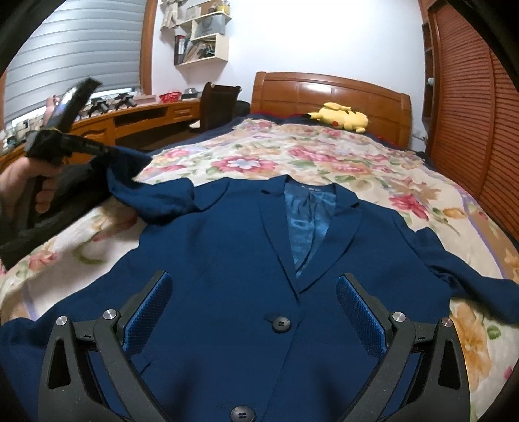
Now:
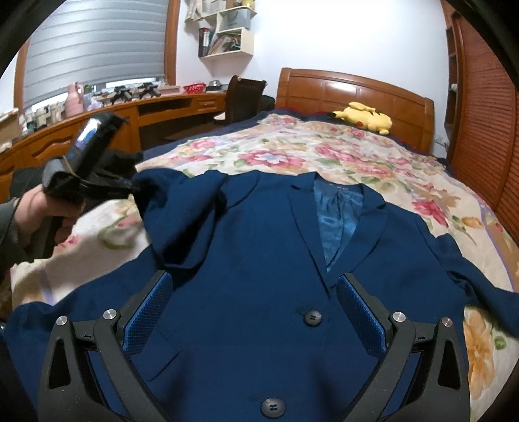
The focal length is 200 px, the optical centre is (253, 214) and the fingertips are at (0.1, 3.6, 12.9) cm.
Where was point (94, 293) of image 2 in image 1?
[72, 308]
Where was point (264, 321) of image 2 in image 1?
[231, 329]
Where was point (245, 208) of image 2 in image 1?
[213, 216]
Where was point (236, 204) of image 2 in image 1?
[203, 213]
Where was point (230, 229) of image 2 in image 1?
[197, 238]
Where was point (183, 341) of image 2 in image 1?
[154, 350]
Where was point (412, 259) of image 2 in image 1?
[389, 256]
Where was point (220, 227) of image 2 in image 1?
[187, 236]
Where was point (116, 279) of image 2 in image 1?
[92, 292]
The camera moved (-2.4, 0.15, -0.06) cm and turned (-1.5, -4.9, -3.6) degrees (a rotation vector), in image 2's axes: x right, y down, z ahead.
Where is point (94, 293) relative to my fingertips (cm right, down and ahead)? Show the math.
Same point in image 1: (72, 308)
Lens distortion: too large to triangulate
Depth by eye ≈ 16.0 cm
Right of the camera ≈ -18.2 cm
Down from the camera ≈ 9.0 cm
Offset = (right, down, depth) - fingertips = (-18.2, 9.0, 16.0) - (0.1, 3.6, 12.9) = (-18.3, 5.4, 3.1) cm
Is that point where the fingertips would close? no
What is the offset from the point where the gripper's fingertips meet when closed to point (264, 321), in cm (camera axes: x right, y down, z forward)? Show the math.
Same point in image 1: (231, 329)
Lens distortion: too large to triangulate
Depth by eye ≈ 17.2 cm
Right of the camera ≈ 1.0 cm
Down from the camera ≈ 10.2 cm
Offset = (right, down, depth) - fingertips = (1.0, 10.2, 17.2) - (0.1, 3.6, 12.9) = (0.9, 6.6, 4.3) cm
Is that point where the fingertips would close? no
